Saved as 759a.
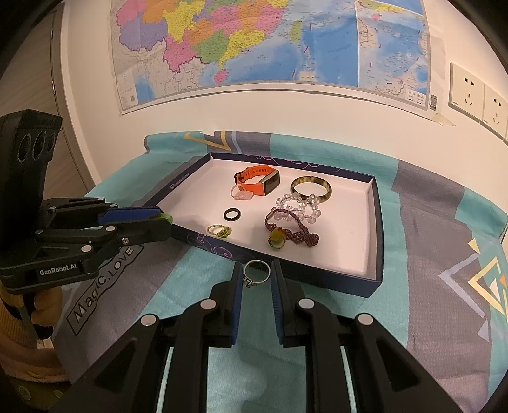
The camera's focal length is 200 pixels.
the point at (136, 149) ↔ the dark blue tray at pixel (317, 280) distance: 30.9 in.
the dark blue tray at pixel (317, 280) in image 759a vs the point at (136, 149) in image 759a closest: The dark blue tray at pixel (317, 280) in image 759a.
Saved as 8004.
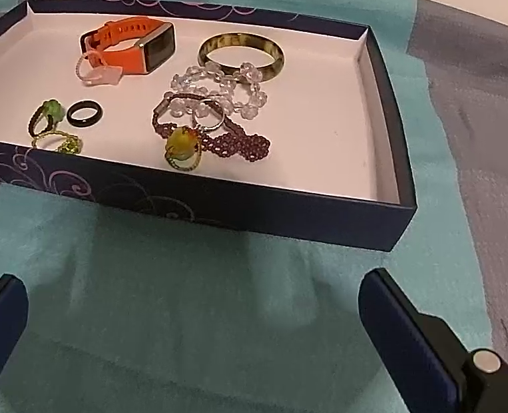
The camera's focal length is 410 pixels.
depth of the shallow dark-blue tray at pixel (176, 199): 6.9 in.
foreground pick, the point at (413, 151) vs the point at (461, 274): The point at (461, 274).
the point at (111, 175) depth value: 6.7 in.
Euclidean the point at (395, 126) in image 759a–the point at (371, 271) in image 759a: 10.4 in.
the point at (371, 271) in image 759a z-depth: 6.5 in.
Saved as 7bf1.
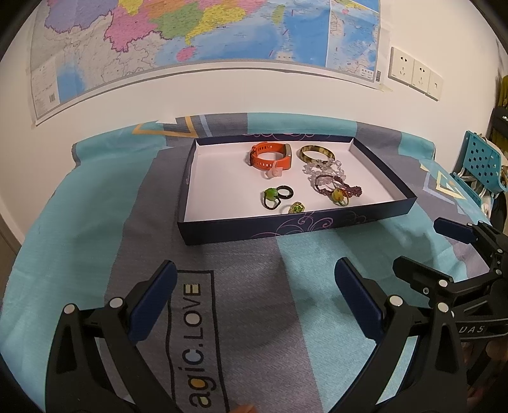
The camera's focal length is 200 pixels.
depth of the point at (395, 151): 16.8 in.
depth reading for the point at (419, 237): 7.4 in.
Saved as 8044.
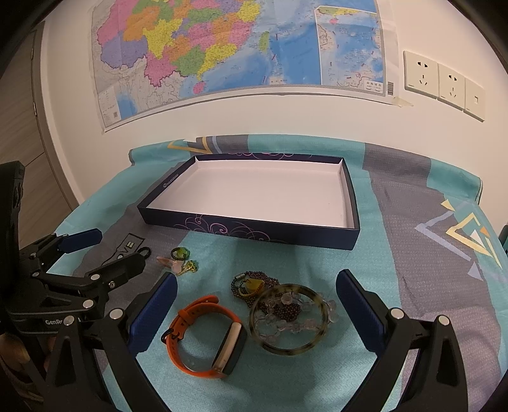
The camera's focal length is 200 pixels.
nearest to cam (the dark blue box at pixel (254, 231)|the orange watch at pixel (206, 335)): The orange watch.
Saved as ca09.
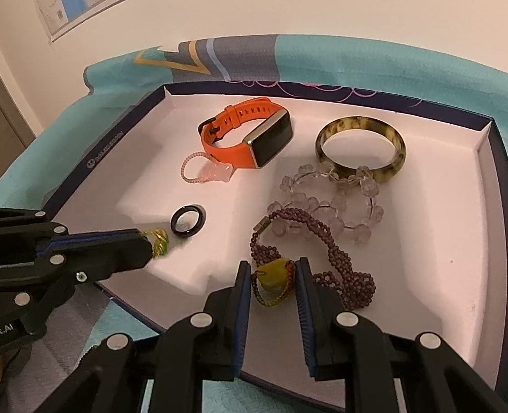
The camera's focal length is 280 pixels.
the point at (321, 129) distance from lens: 7.6 in.
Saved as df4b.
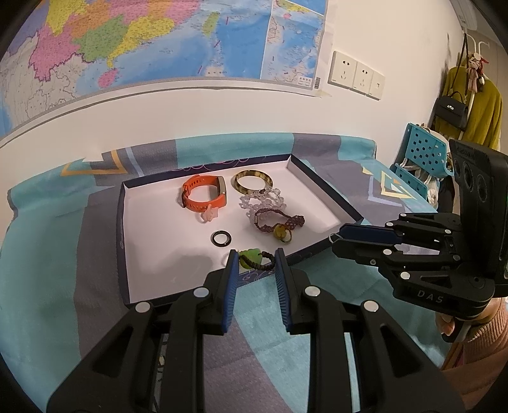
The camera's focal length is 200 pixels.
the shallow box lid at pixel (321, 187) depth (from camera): 12.1 in.
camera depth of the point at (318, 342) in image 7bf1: 4.5 in.
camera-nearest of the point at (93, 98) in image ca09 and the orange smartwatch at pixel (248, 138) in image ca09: The orange smartwatch at pixel (248, 138) in image ca09.
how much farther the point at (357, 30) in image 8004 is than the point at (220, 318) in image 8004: 5.1 in.
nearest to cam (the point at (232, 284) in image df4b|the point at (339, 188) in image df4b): The point at (232, 284) in image df4b.
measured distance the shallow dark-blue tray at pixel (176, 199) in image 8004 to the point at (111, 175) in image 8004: 1.2 in.
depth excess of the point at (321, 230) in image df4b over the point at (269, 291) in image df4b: 2.9 in.
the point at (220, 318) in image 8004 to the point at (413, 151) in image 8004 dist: 6.2 in.
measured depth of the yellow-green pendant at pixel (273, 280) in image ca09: 4.7 in.
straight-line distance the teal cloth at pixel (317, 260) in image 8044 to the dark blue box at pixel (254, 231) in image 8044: 3.0 in.
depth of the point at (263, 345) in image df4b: 5.5 in.
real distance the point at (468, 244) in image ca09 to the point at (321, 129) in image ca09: 5.1 in.
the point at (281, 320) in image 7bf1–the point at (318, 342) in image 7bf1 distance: 1.4 in.
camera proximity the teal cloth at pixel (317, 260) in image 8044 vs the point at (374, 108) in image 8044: The teal cloth at pixel (317, 260) in image 8044.
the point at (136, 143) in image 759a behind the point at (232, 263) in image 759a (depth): 15.9 in.
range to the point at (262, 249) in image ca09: 5.6 in.
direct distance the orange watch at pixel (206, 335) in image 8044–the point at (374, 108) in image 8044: 17.8 in.
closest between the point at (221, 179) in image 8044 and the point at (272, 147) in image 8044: The point at (221, 179) in image 8044.
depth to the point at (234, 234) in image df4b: 9.1 in.
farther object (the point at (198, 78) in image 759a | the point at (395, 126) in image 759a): The point at (198, 78) in image 759a.
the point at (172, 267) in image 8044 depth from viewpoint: 7.7 in.
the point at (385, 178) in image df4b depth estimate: 16.7 in.
